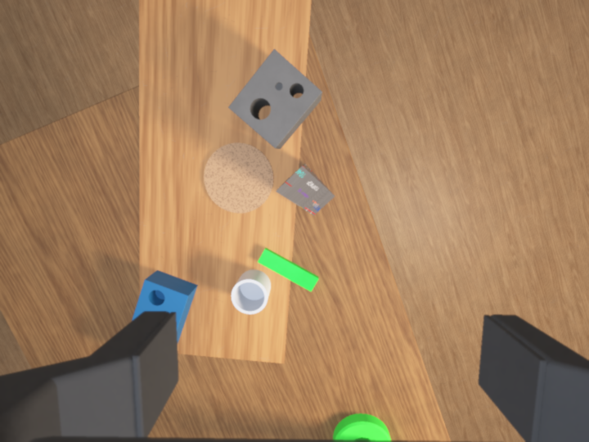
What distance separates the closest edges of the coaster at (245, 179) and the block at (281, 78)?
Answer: ~2 centimetres
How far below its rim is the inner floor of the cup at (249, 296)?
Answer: ~4 centimetres
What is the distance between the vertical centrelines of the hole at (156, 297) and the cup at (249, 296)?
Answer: ~13 centimetres
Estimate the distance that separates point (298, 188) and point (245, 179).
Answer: ~11 centimetres
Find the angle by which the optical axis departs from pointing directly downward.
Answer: ~11 degrees
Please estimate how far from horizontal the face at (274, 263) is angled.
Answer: ~0 degrees
